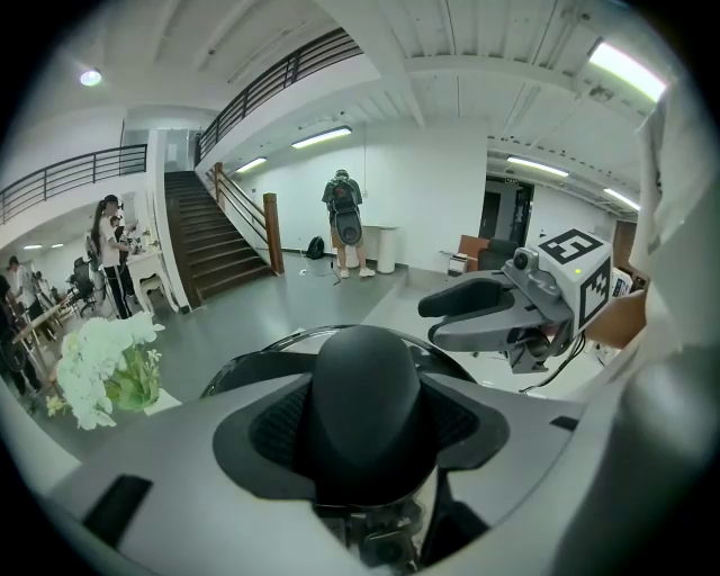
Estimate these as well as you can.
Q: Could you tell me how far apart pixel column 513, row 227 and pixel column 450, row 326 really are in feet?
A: The distance is about 21.2 feet.
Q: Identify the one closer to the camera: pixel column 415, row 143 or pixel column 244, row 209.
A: Pixel column 415, row 143 is closest.
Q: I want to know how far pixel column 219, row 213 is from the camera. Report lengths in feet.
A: Pixel column 219, row 213 sits about 9.1 feet away.
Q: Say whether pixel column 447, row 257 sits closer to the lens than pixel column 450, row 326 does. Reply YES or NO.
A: NO
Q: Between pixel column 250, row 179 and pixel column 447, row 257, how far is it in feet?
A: roughly 18.1 feet
